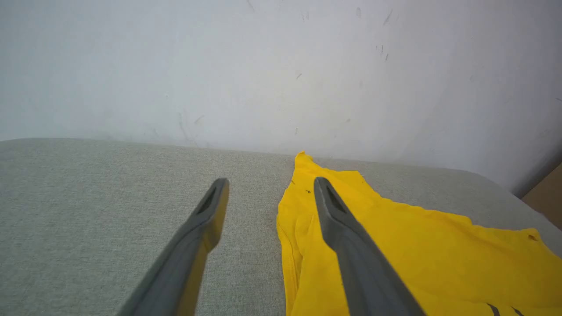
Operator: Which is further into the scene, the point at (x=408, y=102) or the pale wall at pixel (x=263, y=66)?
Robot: The point at (x=408, y=102)
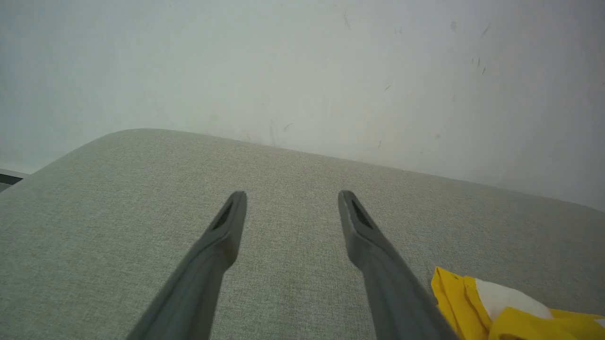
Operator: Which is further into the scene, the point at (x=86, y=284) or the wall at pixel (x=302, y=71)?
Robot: The wall at pixel (x=302, y=71)
